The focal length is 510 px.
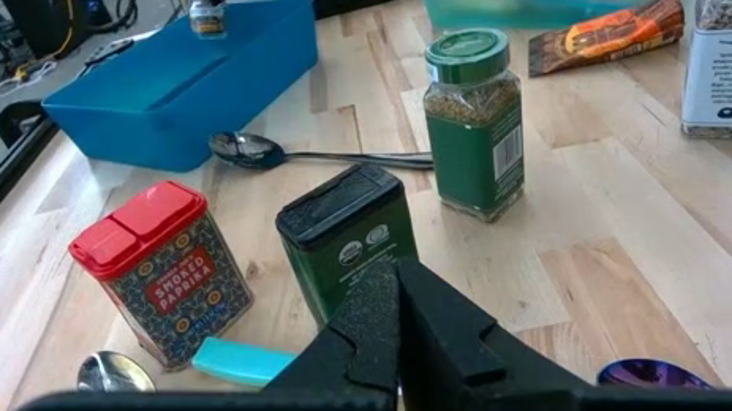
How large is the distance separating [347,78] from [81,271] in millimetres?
309

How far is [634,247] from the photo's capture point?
285 mm

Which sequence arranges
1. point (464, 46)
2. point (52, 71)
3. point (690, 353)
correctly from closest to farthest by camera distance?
point (690, 353) → point (464, 46) → point (52, 71)

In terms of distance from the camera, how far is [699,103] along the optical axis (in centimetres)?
33.2

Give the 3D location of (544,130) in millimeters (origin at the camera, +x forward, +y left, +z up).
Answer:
(388, -133, 57)

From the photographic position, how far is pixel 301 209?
23.5 centimetres

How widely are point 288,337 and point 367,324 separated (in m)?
0.222

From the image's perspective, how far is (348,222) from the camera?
22.7 cm

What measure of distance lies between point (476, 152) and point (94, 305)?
0.267 meters

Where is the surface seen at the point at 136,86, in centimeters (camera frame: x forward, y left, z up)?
(57.2, 26.4, 13.7)

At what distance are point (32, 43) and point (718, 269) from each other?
3864 mm

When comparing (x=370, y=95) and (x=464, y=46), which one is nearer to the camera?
(x=464, y=46)

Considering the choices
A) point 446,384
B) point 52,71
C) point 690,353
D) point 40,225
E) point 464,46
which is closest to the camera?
point 446,384

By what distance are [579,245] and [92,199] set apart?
1.292 feet

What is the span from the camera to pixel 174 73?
2.010ft

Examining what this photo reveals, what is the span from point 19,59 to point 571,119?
394.0 centimetres

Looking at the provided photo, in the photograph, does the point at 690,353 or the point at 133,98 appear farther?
the point at 133,98

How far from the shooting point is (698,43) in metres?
0.313

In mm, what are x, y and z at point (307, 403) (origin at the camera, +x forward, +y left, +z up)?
(36, 4, -14)

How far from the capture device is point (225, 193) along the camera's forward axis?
41.5cm

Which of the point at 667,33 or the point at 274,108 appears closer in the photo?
the point at 667,33

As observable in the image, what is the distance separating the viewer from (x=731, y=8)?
0.952ft

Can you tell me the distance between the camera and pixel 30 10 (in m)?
3.078
